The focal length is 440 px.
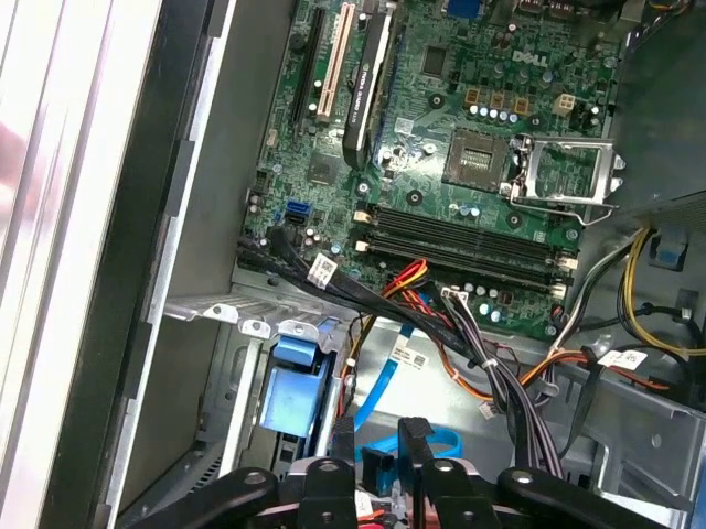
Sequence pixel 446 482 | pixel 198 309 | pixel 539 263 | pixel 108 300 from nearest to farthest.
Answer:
pixel 446 482 → pixel 108 300 → pixel 198 309 → pixel 539 263

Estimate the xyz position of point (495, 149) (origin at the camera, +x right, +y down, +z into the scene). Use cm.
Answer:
(10.7, -8.9, 32.2)

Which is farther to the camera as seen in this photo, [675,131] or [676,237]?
[676,237]

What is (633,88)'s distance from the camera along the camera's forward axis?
0.308m

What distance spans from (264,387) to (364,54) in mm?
199

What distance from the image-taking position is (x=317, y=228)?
327mm

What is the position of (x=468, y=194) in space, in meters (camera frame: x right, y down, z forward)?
(0.087, -0.056, 0.324)

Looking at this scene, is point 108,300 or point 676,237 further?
point 676,237

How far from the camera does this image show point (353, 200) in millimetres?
328

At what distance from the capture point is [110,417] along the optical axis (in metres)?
0.172

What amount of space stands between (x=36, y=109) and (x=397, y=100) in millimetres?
297

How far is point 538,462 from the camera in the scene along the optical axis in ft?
0.757

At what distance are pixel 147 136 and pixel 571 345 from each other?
0.307 metres

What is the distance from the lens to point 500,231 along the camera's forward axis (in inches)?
12.64

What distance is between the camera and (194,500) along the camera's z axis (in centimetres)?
9.6

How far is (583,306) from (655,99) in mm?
144

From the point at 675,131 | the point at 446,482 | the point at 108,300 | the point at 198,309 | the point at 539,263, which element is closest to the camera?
the point at 446,482

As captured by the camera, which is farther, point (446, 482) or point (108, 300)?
point (108, 300)

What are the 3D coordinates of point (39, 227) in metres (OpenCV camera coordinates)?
(-0.258, -0.035, 0.359)

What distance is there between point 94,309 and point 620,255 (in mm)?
325

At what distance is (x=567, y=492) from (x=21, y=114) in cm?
45.3

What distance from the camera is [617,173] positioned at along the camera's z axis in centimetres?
29.8

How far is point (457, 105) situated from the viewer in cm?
32.7
